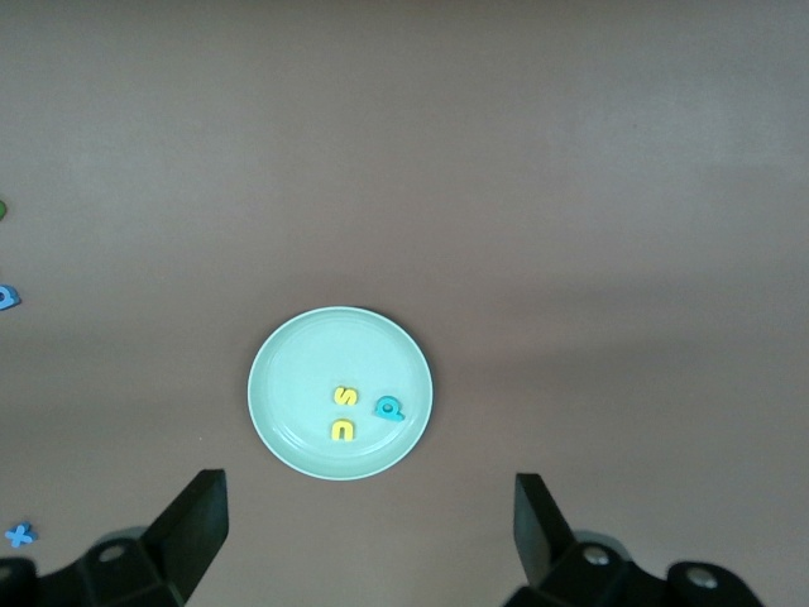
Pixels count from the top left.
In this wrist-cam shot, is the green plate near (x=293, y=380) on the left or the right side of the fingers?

left

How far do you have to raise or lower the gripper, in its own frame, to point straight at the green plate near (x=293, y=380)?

6.6cm down

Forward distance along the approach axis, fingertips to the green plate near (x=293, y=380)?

37.3cm

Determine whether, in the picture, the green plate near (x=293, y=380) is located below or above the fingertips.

above

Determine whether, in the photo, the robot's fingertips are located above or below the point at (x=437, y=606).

above

